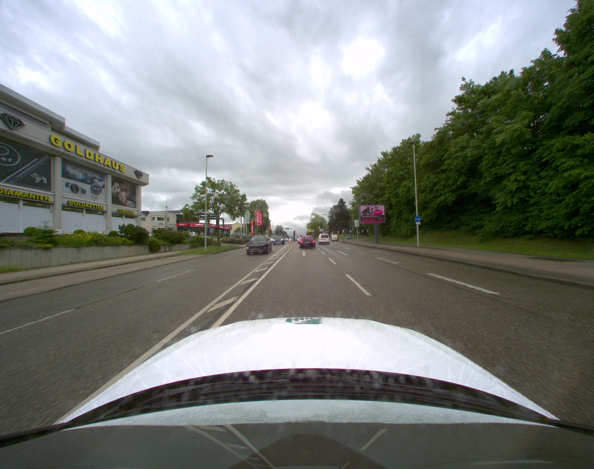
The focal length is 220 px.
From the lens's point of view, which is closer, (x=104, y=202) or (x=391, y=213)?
(x=104, y=202)

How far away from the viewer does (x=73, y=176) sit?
21.6 meters

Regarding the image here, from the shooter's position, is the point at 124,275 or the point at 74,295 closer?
the point at 74,295

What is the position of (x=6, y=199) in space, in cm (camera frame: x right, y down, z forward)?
(-2203, -253, 1665)

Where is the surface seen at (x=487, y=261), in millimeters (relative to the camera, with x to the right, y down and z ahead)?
(8917, 1346, 10616)

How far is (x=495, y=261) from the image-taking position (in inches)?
417

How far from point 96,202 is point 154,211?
3640cm

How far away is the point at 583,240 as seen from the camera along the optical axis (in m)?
12.8

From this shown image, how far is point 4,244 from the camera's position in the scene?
1284cm

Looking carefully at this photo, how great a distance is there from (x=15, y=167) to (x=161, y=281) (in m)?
20.0

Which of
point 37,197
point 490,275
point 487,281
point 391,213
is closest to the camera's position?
point 487,281

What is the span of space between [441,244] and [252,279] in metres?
21.5

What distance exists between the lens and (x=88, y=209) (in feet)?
75.0

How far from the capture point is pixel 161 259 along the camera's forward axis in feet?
56.4

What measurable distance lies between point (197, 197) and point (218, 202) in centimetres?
307

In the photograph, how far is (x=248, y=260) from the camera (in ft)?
47.0

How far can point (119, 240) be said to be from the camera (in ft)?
66.7

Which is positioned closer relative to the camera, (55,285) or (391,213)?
(55,285)

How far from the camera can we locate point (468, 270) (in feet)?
30.2

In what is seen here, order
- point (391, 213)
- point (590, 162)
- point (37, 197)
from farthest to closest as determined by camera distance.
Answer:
point (391, 213) → point (37, 197) → point (590, 162)

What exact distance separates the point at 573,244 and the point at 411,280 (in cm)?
1359

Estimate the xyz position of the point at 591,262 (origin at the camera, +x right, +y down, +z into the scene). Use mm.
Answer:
(11792, 1174, 9025)

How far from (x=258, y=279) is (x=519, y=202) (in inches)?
792
